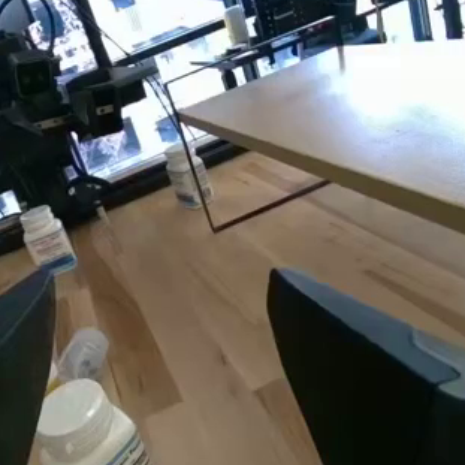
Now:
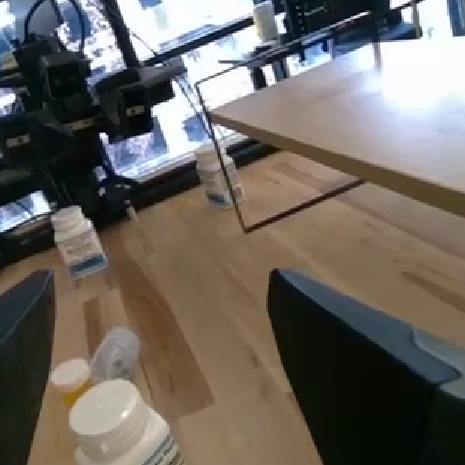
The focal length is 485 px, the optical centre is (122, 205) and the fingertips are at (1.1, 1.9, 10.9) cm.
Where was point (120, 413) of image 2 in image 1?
[86, 413]
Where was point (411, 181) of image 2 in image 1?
[372, 181]
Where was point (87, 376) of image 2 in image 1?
[54, 375]
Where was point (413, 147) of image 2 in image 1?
[375, 148]
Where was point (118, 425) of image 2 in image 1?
[84, 425]
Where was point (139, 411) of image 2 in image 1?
[104, 411]
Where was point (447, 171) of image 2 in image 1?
[407, 172]
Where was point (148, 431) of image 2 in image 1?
[114, 430]
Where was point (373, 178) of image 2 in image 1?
[338, 179]
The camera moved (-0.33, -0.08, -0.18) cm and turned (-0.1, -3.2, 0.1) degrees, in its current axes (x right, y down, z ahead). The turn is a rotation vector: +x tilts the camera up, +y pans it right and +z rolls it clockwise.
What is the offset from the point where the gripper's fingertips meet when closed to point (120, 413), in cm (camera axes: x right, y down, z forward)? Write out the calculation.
Same point in image 1: (86, 413)
Lens distortion: small
Without the rotation = (86, 413) rotated by (0.1, 3.2, -0.1) degrees = (114, 412)
Parallax in x = 114 - 120 = -6 px, too small to triangulate
Estimated depth: about 24.2 cm
Right of the camera = (x - centre x) * depth / focal length = (120 - 122) * 24.2 / 485 = -0.1 cm
Down from the camera = (y - centre y) * depth / focal length = (413 - 205) * 24.2 / 485 = 10.4 cm
Offset = (right, down, depth) - fingertips = (-0.1, 10.4, 24.2) - (1.1, 1.9, 10.9) = (-1.2, 8.5, 13.3) cm
Would closing now pinch that exact spot? no
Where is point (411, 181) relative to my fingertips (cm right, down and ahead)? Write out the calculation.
Same point in image 1: (372, 181)
Lens distortion: small
Without the rotation = (372, 181) rotated by (0.1, 3.2, -0.1) degrees = (407, 179)
Parallax in x = 407 - 411 = -4 px, too small to triangulate
Estimated depth: about 21.5 cm
Right of the camera = (x - centre x) * depth / focal length = (411 - 122) * 21.5 / 485 = 12.8 cm
Down from the camera = (y - centre y) * depth / focal length = (181 - 205) * 21.5 / 485 = -1.1 cm
Offset = (right, down, depth) - fingertips = (12.8, -1.1, 21.5) - (1.1, 1.9, 10.9) = (11.7, -3.0, 10.6) cm
Would closing now pinch that exact spot? no
